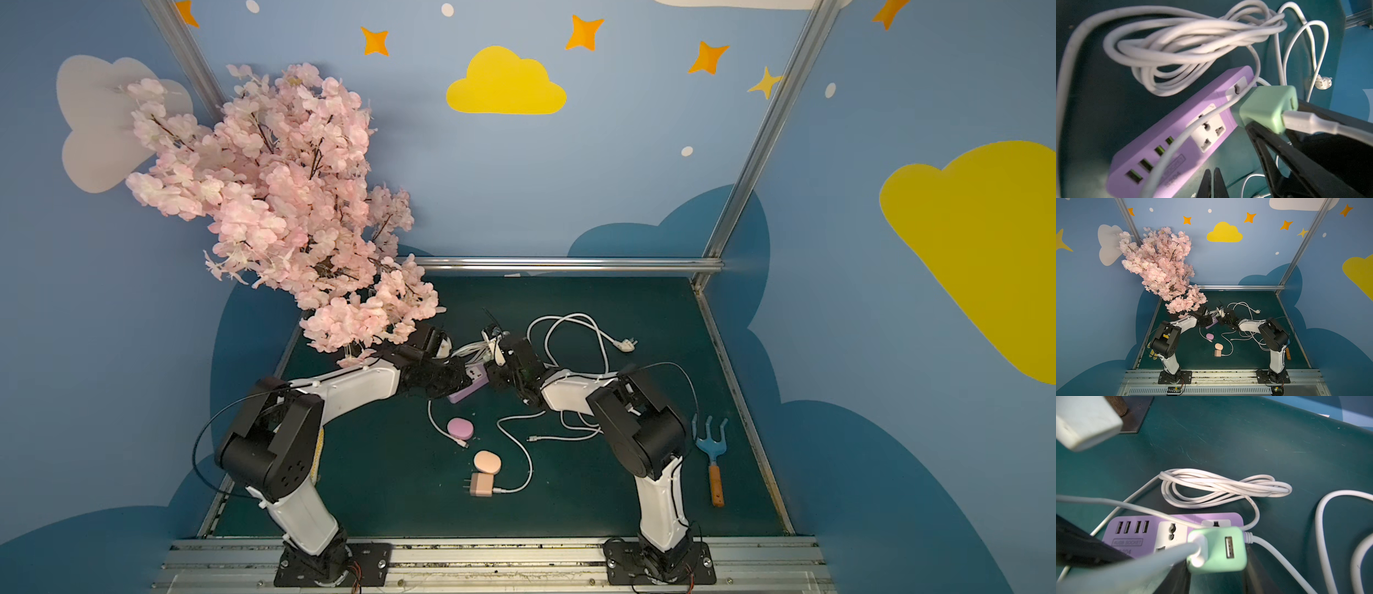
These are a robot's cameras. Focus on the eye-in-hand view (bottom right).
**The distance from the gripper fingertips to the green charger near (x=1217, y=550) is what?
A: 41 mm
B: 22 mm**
B: 22 mm

